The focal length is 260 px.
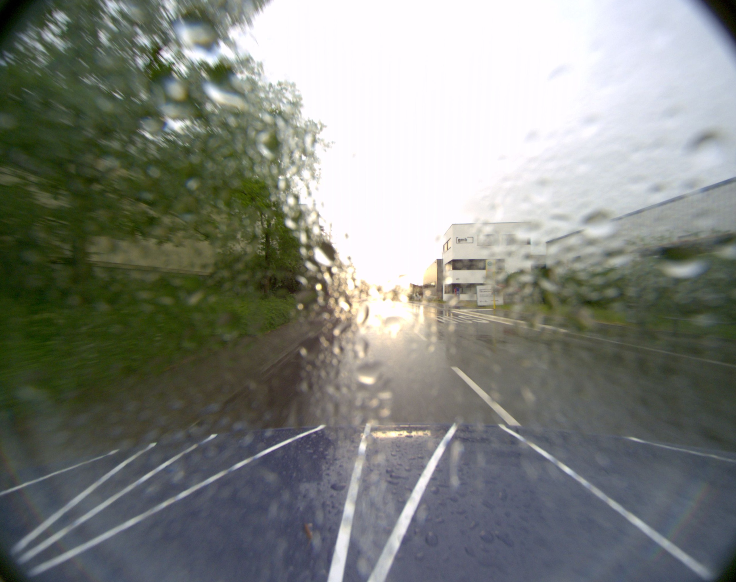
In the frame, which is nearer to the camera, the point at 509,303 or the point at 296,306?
the point at 296,306

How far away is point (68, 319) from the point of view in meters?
4.75

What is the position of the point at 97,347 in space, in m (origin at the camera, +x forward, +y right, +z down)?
(4.05, -4.27, 0.85)

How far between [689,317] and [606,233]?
10216 mm

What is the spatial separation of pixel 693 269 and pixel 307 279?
19485 mm

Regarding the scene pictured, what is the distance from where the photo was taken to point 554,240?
23.5 meters

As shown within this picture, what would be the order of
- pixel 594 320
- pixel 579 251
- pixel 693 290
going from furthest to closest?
pixel 579 251
pixel 594 320
pixel 693 290

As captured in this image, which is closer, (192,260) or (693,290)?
(693,290)

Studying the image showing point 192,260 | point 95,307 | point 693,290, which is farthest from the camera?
point 192,260

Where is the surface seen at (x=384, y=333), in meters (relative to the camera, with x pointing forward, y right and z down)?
(10.62, 0.59, 1.61)

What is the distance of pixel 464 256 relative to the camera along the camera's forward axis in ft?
130

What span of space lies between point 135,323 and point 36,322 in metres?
1.31

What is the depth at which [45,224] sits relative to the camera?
4333 millimetres

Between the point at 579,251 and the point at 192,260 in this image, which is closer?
the point at 192,260

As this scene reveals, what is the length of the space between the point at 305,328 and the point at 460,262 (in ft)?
111

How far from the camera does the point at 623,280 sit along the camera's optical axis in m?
11.9

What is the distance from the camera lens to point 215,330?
704cm

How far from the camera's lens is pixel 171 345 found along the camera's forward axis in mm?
5557

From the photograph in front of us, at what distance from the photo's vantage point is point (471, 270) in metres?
39.6

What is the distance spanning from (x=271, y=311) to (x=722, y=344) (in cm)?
1442

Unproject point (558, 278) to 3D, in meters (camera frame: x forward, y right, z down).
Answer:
(16.49, 12.03, -0.95)

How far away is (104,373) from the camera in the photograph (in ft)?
12.7

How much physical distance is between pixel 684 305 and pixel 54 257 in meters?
20.4
